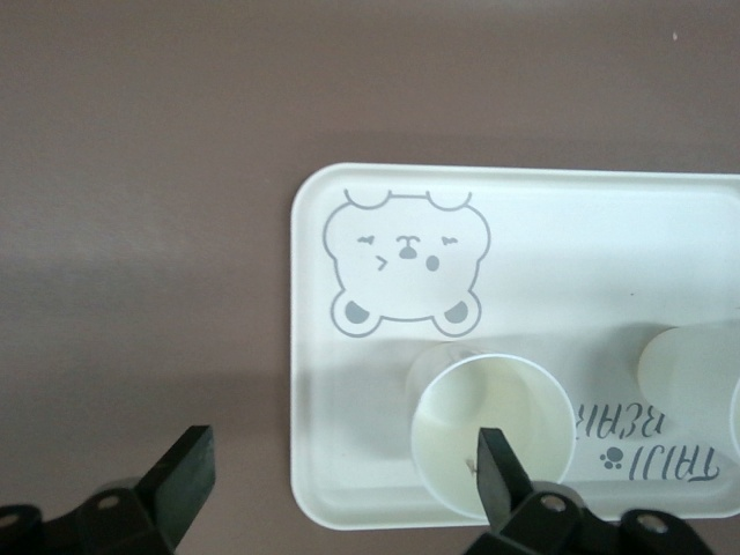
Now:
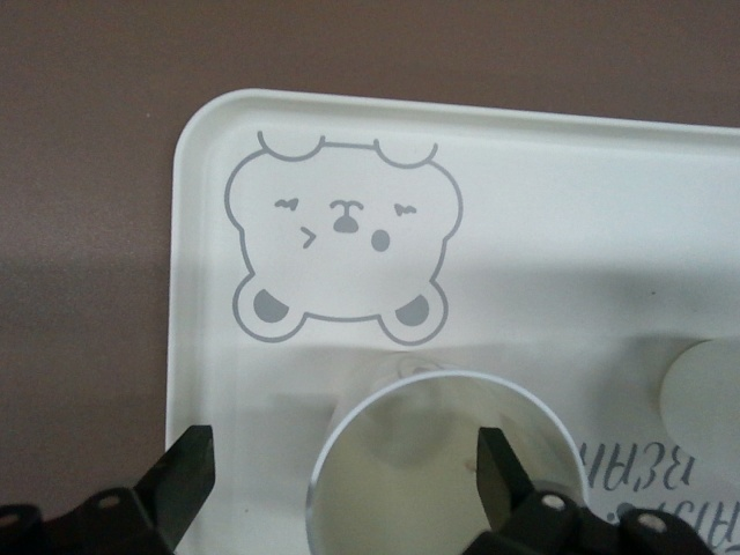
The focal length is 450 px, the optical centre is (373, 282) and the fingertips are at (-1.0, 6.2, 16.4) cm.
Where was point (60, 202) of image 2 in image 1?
[211, 245]
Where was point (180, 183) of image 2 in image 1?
[295, 230]
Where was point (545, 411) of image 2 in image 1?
[553, 381]
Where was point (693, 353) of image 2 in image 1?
[662, 337]
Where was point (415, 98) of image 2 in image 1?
[454, 160]
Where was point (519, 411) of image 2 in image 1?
[535, 381]
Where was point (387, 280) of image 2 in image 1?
[438, 291]
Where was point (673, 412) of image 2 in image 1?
[648, 380]
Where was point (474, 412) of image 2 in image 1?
[503, 382]
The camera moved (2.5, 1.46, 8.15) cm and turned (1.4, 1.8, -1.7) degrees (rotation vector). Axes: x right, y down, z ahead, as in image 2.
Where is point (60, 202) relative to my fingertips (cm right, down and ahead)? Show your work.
In image 1: (211, 245)
Lens distortion: small
With the camera's turn undone = (211, 245) rotated by (-1.4, -1.8, 1.7) degrees = (196, 251)
Disparity in x = 196 - 60 = 136 px
Pixels from centre = 196 - 373 = -177 px
Depth = (focal length × move right - pixels from centre × move ahead) / disparity = (450 × 2.5 - (-177) × 8.15) / 136 = (1125 - (-1442.55)) / 136 = 2567.55 / 136 = 18.9 cm
Right of the camera = (x - centre x) × depth / focal length = (60 - 373) × 18.9 / 450 = -13.1 cm
Down from the camera = (y - centre y) × depth / focal length = (202 - 282) × 18.9 / 450 = -3.4 cm
Offset = (right, down, depth) - fingertips = (-13.1, -3.4, 18.9) - (-1.0, 6.2, 16.4) = (-12.1, -9.6, 2.5) cm
Would the fingertips close on that exact spot? no
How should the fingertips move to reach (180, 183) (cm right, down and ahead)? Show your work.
In image 1: (295, 230)
Lens distortion: small
With the camera's turn undone = (295, 230) rotated by (-1.4, -1.8, 1.7) degrees = (282, 238)
Disparity in x = 282 - 180 = 102 px
Pixels from centre = 282 - 373 = -91 px
Depth = (focal length × move right - pixels from centre × move ahead) / disparity = (450 × 2.5 - (-91) × 8.15) / 102 = (1125 - (-741.65)) / 102 = 1866.65 / 102 = 18.3 cm
Right of the camera = (x - centre x) × depth / focal length = (180 - 373) × 18.3 / 450 = -7.8 cm
Down from the camera = (y - centre y) × depth / focal length = (183 - 282) × 18.3 / 450 = -4.0 cm
Offset = (right, down, depth) - fingertips = (-7.8, -4.0, 18.3) - (-1.0, 6.2, 16.4) = (-6.8, -10.2, 1.9) cm
Would the fingertips close on that exact spot? no
